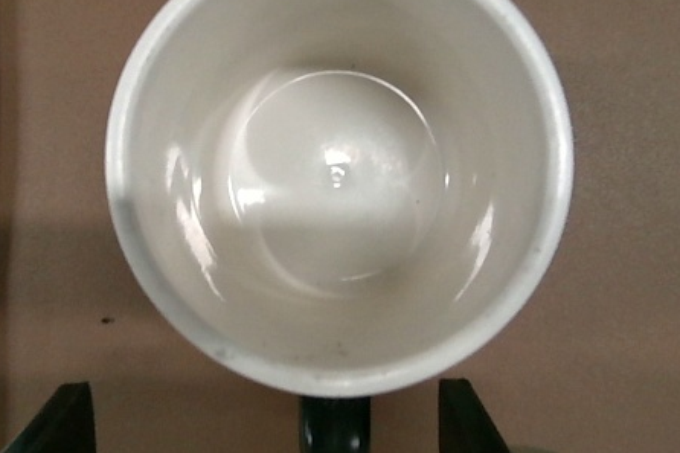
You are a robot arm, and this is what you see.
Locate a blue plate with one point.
no blue plate visible
